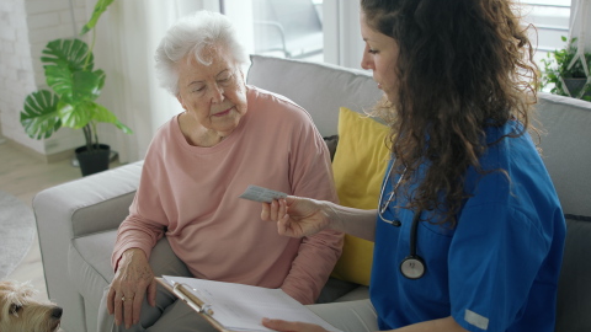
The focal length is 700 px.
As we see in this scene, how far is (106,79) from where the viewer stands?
409cm

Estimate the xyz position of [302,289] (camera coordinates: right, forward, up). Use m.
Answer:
(0.02, 1.69, -0.30)

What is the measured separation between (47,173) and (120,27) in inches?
37.4

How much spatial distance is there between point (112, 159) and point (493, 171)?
331cm

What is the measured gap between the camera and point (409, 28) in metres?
1.13

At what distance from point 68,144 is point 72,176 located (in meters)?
0.35

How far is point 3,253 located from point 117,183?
1.14 m

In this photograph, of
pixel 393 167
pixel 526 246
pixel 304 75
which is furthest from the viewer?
pixel 304 75

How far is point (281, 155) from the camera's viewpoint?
1.76m

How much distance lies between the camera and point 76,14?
3.99 metres

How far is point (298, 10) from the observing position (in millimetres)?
3246

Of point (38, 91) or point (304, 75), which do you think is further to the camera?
point (38, 91)

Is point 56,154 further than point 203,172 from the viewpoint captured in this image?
Yes

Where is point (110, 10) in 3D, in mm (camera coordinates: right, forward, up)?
(-982, 3689, 826)

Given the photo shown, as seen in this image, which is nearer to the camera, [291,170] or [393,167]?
[393,167]

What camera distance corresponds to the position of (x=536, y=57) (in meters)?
2.58

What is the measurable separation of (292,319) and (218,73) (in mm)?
705

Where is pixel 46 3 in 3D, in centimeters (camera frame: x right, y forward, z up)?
(-138, 385, 91)

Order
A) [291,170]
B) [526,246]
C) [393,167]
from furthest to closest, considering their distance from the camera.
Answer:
[291,170]
[393,167]
[526,246]

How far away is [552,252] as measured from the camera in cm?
124

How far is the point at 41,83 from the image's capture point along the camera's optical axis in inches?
154

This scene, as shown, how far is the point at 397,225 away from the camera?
1.36 metres

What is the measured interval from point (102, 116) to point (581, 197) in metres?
2.63
